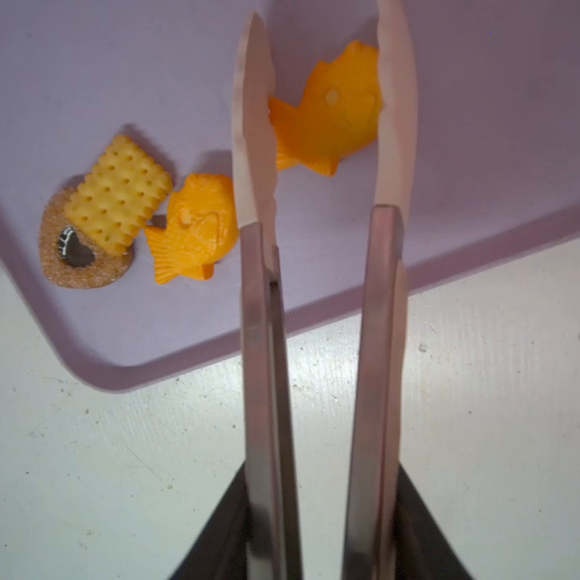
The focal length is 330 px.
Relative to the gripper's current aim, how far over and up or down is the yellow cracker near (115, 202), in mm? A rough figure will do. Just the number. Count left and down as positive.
[108, -51]
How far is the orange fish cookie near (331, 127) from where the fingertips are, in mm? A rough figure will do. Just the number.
128
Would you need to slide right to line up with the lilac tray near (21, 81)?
No.
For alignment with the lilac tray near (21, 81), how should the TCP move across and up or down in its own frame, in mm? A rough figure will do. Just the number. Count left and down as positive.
[156, -103]
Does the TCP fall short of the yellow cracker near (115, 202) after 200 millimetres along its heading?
No.
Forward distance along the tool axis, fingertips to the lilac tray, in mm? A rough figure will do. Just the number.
128
